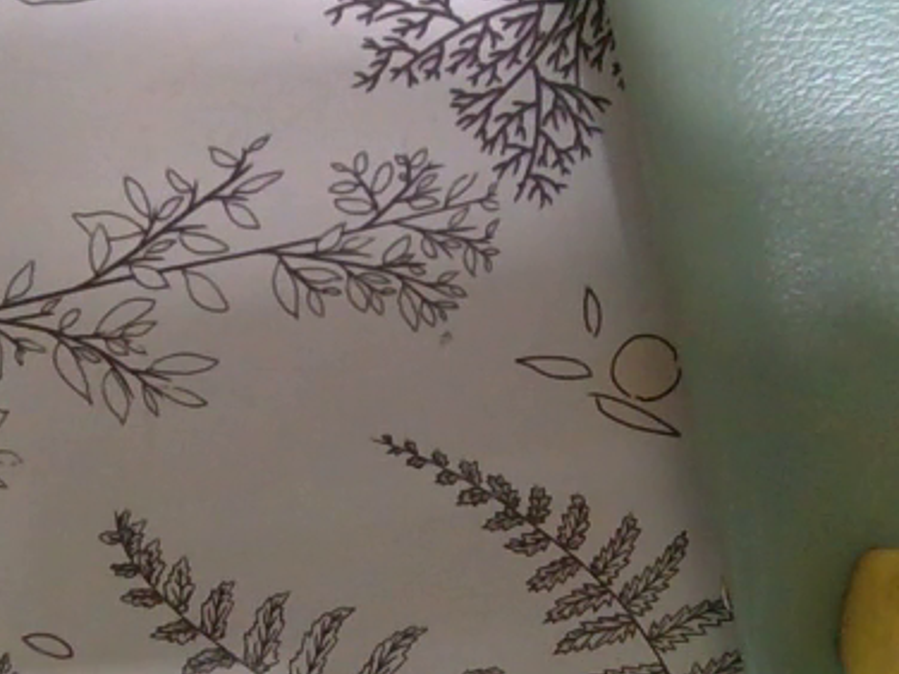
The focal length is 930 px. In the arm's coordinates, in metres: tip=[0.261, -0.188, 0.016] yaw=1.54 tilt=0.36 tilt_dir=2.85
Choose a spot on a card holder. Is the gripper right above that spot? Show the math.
Card holder: at (857, 118)
Spot straight below the gripper: (376, 586)
Offset right in the picture: about 0.041 m
Offset up in the picture: about 0.047 m
Picture right, in the arm's axes = (cos(yaw), sin(yaw)) = (cos(1.54), sin(1.54)) = (0.031, 1.000)
Picture up, in the arm's axes = (-sin(yaw), cos(yaw)) = (-1.000, 0.031)
Move = offset right * picture right + offset up * picture up = 0.041 * (0.031, 1.000) + 0.047 * (-1.000, 0.031) = (-0.046, 0.042) m
New position = tip + move = (0.261, -0.188) + (-0.046, 0.042) = (0.215, -0.146) m
Length of the move = sqrt((-0.046)^2 + 0.042^2) = 0.062 m
Lined up (within 0.02 m)? 0.062 >= 0.02, so no
